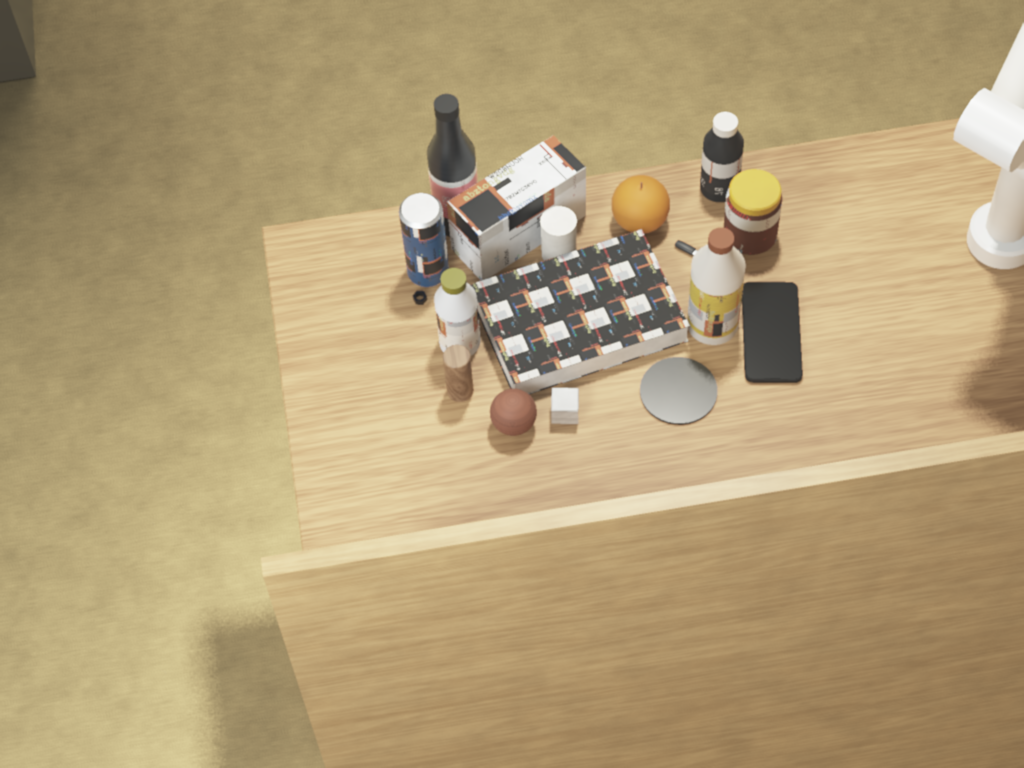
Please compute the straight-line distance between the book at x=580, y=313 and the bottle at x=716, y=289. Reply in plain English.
The bottle at x=716, y=289 lies at a distance from the book at x=580, y=313 of about 0.6 feet.
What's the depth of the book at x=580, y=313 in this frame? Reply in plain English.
The book at x=580, y=313 appears at a camera distance of 7.8 feet.
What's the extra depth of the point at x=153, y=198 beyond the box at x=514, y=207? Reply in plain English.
From the camera, the point at x=153, y=198 is more distant than the box at x=514, y=207 by 3.7 feet.
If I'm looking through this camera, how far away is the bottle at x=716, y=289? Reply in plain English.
From the lens, the bottle at x=716, y=289 is about 7.5 feet away.
